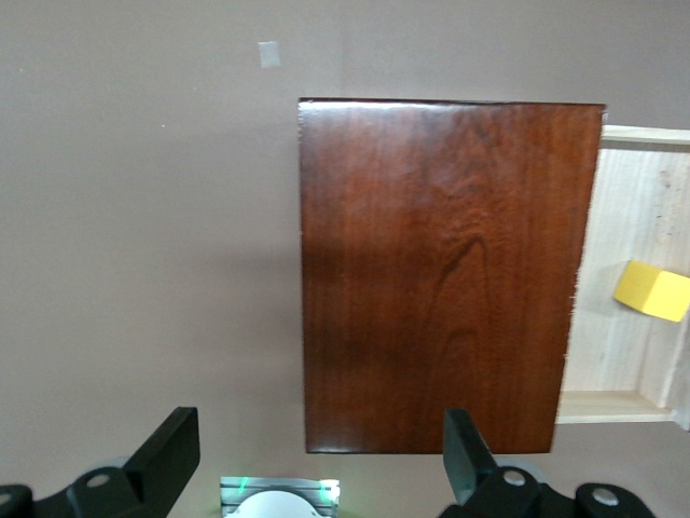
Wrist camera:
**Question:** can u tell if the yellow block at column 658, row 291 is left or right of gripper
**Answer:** right

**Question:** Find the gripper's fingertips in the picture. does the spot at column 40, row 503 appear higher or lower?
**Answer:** lower

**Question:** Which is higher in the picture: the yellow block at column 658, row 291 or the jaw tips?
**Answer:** the yellow block at column 658, row 291

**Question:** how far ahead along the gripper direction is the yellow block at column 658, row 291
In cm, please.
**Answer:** 27.8 centimeters

